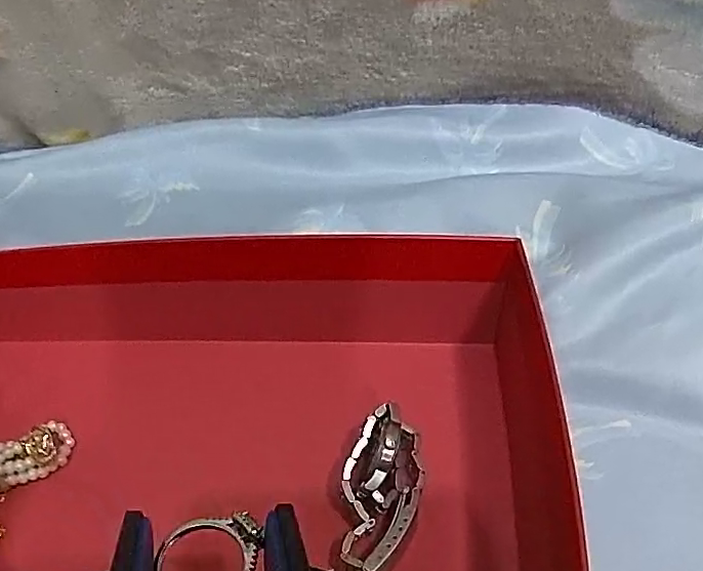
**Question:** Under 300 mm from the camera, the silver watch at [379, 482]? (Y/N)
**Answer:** Y

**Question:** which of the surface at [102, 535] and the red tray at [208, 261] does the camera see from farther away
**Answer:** The red tray at [208, 261], it's more distant.

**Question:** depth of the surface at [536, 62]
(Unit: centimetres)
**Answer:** It's roughly 28.4 cm from the lens.

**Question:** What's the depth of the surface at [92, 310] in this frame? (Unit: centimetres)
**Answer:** 22.7 cm, roughly.

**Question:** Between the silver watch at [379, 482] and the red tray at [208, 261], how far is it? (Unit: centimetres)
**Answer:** ~9.3 cm

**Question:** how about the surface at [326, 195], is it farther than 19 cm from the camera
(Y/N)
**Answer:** Y

